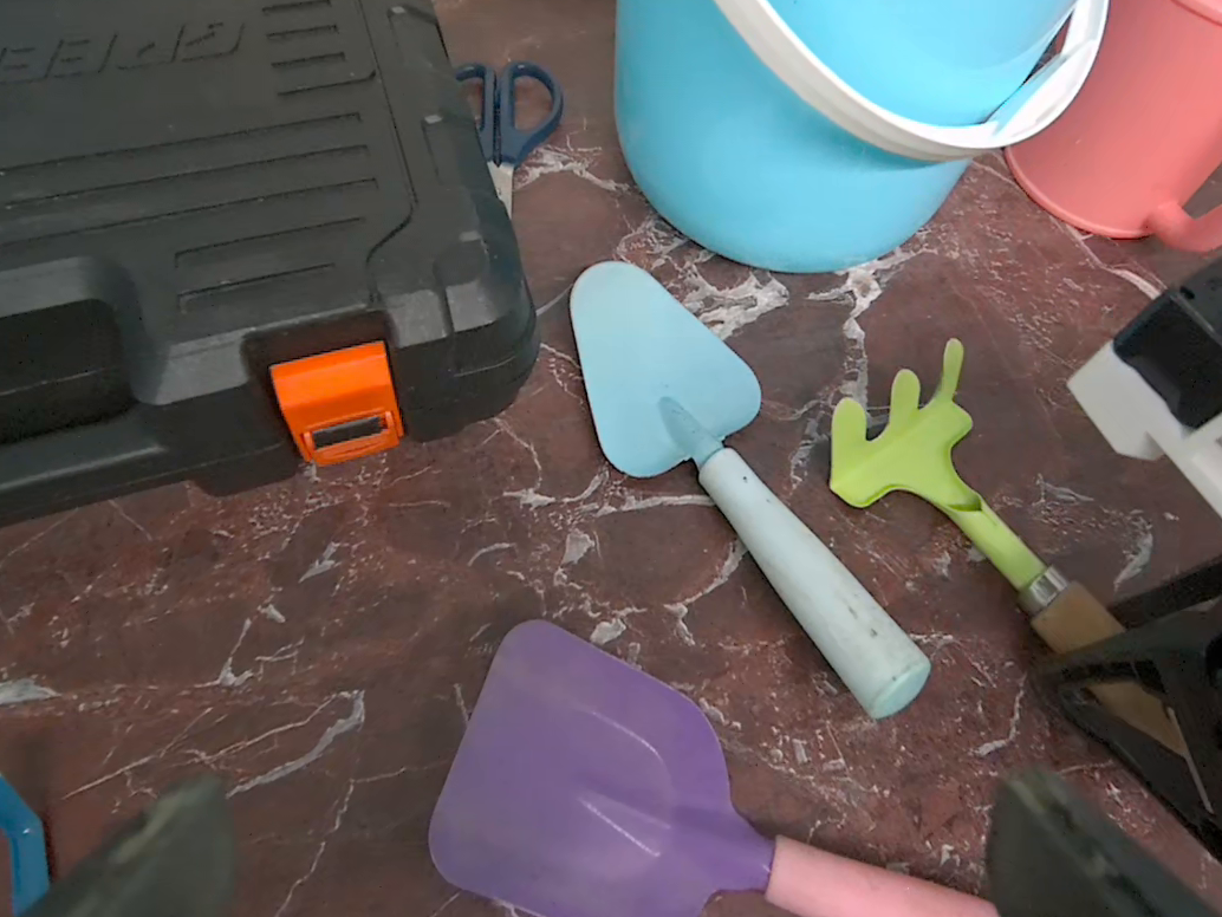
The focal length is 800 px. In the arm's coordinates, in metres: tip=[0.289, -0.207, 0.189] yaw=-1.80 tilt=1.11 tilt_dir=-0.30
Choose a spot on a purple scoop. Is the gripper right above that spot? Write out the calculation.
Purple scoop: at (582, 791)
Where the gripper would land: (533, 902)
Gap right in the image ~ 0.015 m
Gap up in the image ~ 0.028 m
Image right, in the arm's axes = (cos(yaw), sin(yaw)) = (cos(-1.80), sin(-1.80)) = (-0.227, -0.974)
Image up, in the arm's axes = (-sin(yaw), cos(yaw)) = (0.974, -0.227)
Move = gap right * image right + gap up * image up = 0.015 * (-0.227, -0.974) + 0.028 * (0.974, -0.227) = (0.024, -0.021) m
Target = tip + move = (0.289, -0.207) + (0.024, -0.021) = (0.313, -0.228) m
Length of the move = sqrt(0.024**2 + (-0.021)**2) = 0.032 m
Lined up (within 0.02 m)? 0.032 >= 0.02, so no
